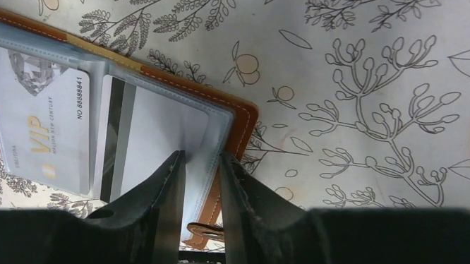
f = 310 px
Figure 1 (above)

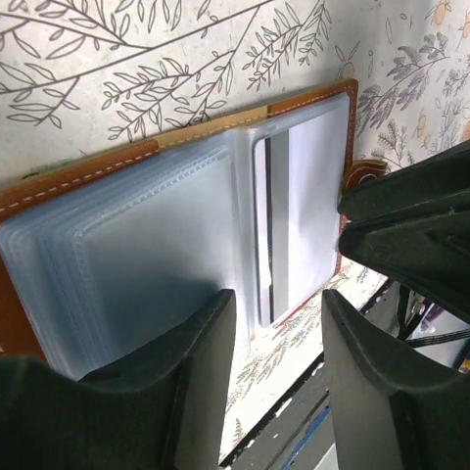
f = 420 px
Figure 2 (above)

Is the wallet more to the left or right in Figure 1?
left

